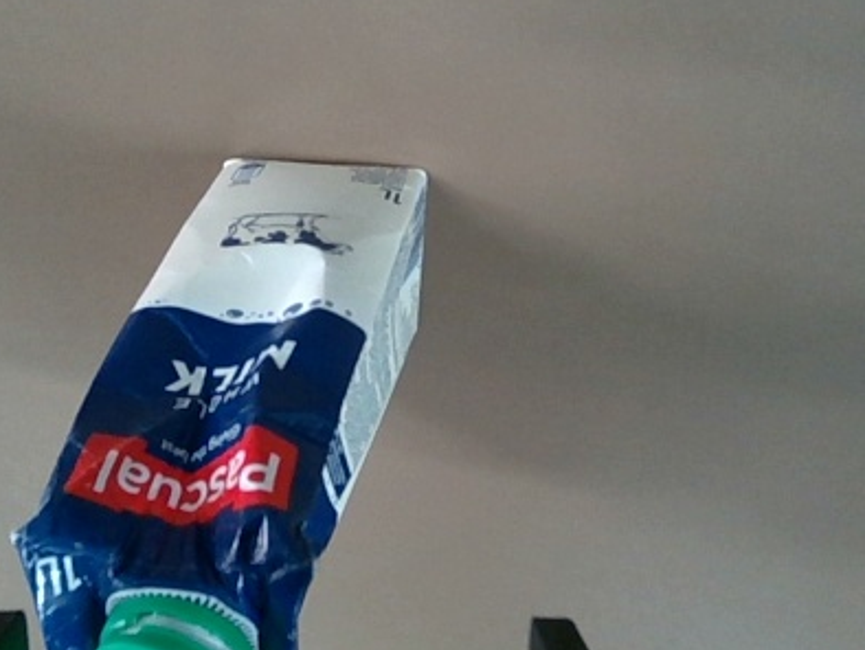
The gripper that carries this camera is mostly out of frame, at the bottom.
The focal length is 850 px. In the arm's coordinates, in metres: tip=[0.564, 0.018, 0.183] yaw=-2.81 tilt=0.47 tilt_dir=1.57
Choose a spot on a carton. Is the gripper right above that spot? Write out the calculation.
Carton: pixel (229, 457)
Spot straight below the gripper: (287, 637)
Error right in the image ≈ -0.017 m
Error up in the image ≈ 0.021 m
Image right, in the arm's axes = (cos(yaw), sin(yaw)) = (cos(-2.81), sin(-2.81)) = (-0.946, -0.326)
Image up, in the arm's axes = (-sin(yaw), cos(yaw)) = (0.326, -0.946)
Move = error right × image right + error up × image up = -0.017 × (-0.946, -0.326) + 0.021 × (0.326, -0.946) = (0.023, -0.014) m
Target = tip + move = (0.564, 0.018) + (0.023, -0.014) = (0.587, 0.004) m
Length of the move = √(0.023² + (-0.014)²) = 0.027 m
Lined up (within 0.02 m)? 0.027 ≥ 0.02, so no
